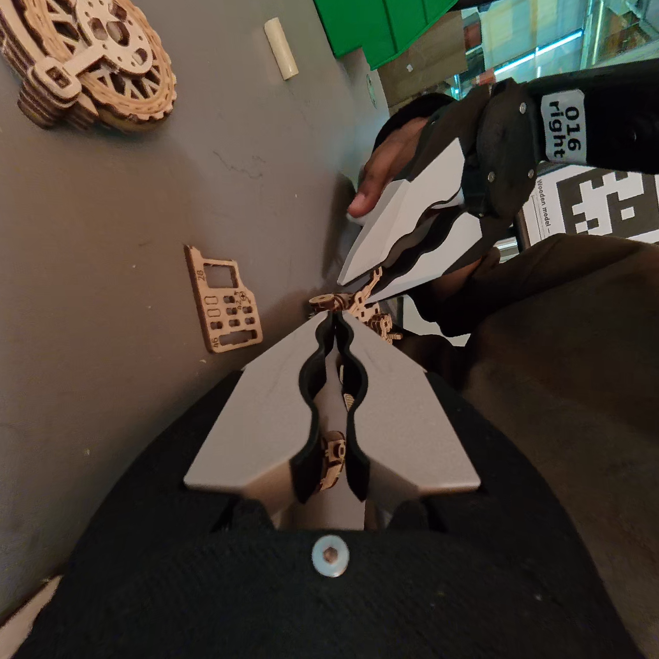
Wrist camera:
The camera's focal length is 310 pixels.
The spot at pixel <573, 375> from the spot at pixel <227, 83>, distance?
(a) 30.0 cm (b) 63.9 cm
a
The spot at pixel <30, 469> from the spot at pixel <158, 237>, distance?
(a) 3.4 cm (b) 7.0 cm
b
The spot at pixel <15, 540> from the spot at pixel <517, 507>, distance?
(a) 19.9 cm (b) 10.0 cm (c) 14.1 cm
b
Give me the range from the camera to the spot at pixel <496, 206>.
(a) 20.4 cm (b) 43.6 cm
a
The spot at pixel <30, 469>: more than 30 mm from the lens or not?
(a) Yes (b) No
a
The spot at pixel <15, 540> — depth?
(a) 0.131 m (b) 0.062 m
b
